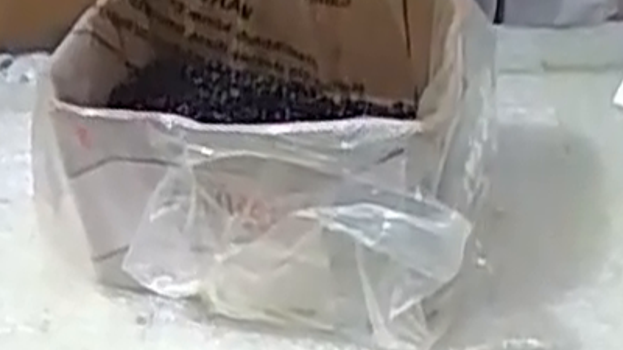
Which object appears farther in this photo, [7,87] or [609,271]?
[7,87]

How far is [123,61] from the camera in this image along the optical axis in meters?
0.40

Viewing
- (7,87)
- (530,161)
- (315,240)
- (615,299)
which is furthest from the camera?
(7,87)

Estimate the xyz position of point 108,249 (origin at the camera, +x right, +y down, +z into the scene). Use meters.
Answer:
(-0.067, 0.025, 0.382)

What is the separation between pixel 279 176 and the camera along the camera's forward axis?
341 millimetres

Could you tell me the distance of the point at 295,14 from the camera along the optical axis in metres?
0.40

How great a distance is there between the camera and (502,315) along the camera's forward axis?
14.70 inches

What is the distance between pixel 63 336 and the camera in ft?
1.25

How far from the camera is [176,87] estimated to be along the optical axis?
0.41 metres

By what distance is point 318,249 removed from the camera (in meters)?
0.34

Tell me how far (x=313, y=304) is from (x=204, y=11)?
0.11 meters

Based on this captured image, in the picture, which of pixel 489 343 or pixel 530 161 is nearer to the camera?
pixel 489 343

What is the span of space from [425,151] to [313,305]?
0.07 m

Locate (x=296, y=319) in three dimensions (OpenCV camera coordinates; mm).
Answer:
(-5, 46, 368)

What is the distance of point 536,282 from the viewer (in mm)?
384

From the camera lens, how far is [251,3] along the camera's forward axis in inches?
15.83

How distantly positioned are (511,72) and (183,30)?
149 mm

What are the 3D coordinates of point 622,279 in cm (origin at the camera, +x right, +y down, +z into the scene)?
(10.3, 3.4, 38.5)

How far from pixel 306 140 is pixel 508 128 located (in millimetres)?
143

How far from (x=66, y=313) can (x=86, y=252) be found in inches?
0.84

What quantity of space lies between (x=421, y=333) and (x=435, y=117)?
0.222 ft

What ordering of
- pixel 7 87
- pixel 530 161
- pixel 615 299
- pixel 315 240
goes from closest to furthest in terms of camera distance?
pixel 315 240 → pixel 615 299 → pixel 530 161 → pixel 7 87
